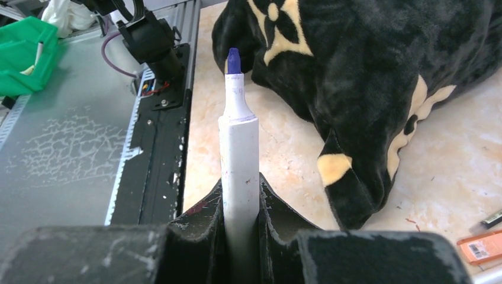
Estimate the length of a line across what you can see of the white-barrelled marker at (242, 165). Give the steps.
True span ≈ 1.2 cm
Edges: (221, 166), (259, 165)
Span in pixels = √((259 − 221)² + (166 − 165)²) = 38 px
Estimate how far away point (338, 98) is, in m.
0.296
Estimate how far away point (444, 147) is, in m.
0.352
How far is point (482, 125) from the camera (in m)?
0.355
